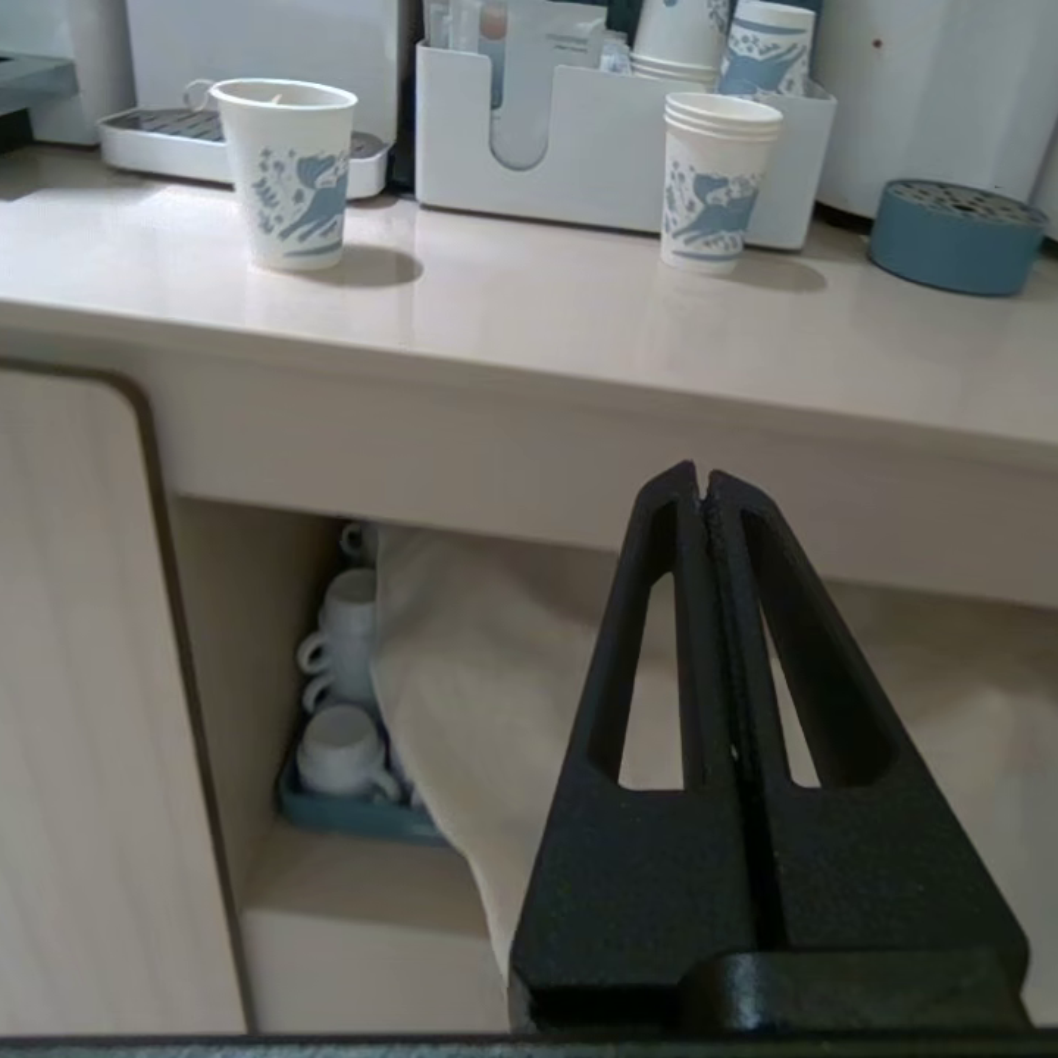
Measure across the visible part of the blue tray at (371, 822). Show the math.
Physical span ~ 13.8 cm
Endpoints: (278, 787), (431, 845)
Apparent span = sqrt((431 - 278)**2 + (845 - 787)**2) = 164 px
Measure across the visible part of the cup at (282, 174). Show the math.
Physical span ~ 10.8 cm
Endpoints: (282, 80), (282, 269)
Apparent span = 269 - 80 = 189 px
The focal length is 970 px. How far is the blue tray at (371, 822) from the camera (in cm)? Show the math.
Distance from the camera = focal length * physical span / apparent span = 970 * 13.8 / 164 = 81.6 cm
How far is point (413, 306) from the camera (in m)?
0.53
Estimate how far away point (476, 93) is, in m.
0.63
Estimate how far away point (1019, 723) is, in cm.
75.0
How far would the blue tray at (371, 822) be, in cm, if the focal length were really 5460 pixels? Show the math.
Distance from the camera = focal length * physical span / apparent span = 5460 * 13.8 / 164 = 459.4 cm
